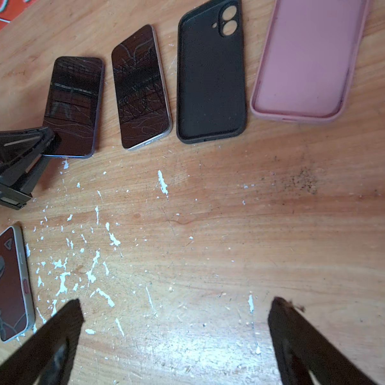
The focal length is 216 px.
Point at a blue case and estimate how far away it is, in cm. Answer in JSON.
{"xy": [75, 106], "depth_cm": 30.5}
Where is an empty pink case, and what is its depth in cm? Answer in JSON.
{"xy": [308, 59], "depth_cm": 19.0}
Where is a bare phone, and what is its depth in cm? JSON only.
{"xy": [140, 86], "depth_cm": 27.0}
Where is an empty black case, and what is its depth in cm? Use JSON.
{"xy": [210, 83], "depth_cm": 22.9}
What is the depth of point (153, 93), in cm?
25.9
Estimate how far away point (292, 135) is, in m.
0.19
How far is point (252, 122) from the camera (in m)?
0.21
